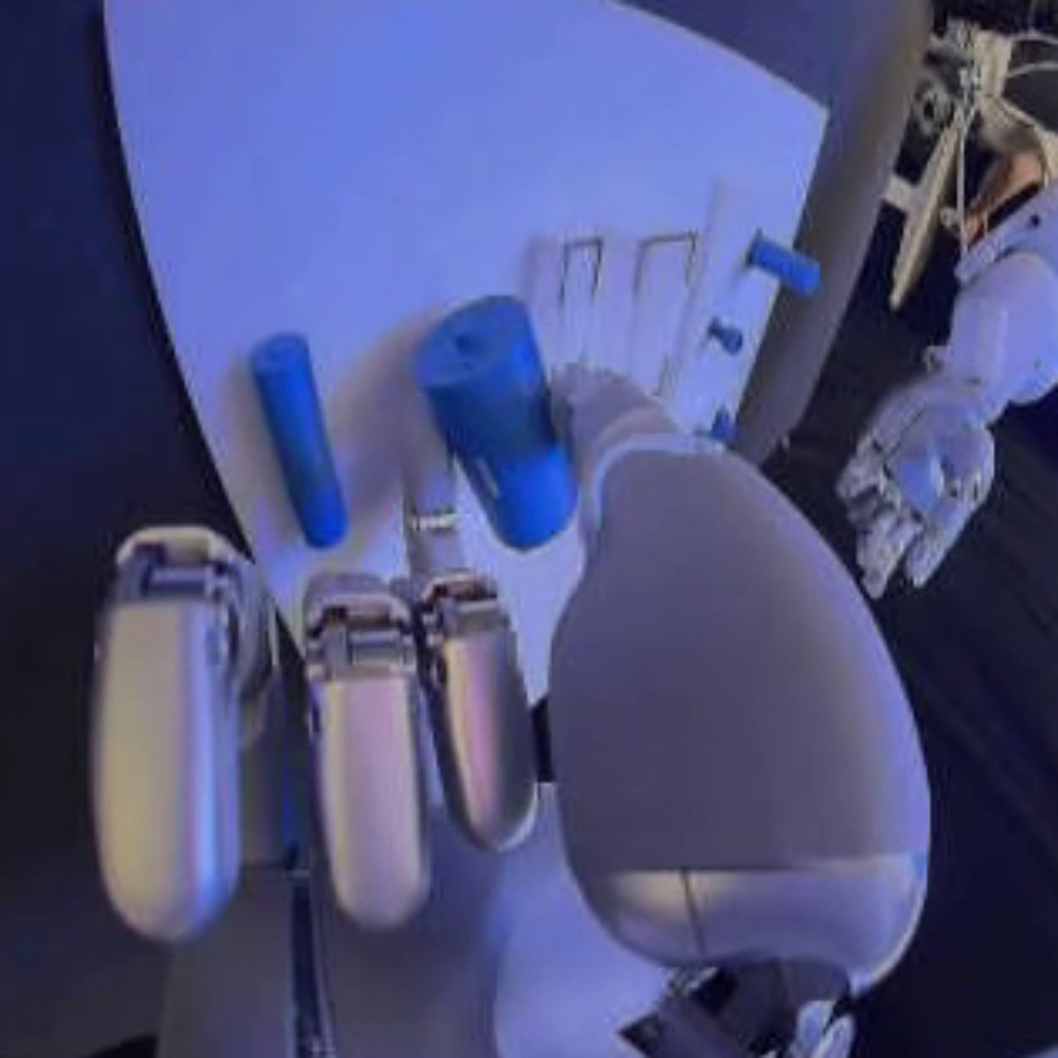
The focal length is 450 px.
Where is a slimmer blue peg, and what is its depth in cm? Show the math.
Pixel: (297, 438)
Opposite edges: (273, 338), (332, 545)
Size in pixels = √((332 - 273)² + (545 - 338)²) = 215 px
Actual size ≈ 4.7 cm
Distance from the camera = focal length × actual size / size in pixels = 450 × 4.7 / 215 = 9.8 cm
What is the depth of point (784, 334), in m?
0.393
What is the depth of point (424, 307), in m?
0.122
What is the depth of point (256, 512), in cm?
11.4
